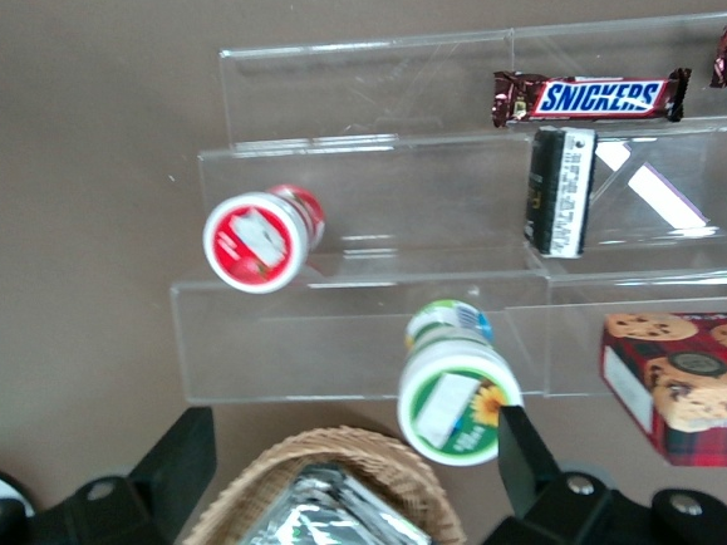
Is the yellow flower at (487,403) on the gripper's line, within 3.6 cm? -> no
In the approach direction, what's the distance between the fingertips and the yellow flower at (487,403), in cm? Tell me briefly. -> Close to 5.5 cm.
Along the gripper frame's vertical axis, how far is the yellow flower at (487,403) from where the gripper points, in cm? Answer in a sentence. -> It's 2.4 cm down.
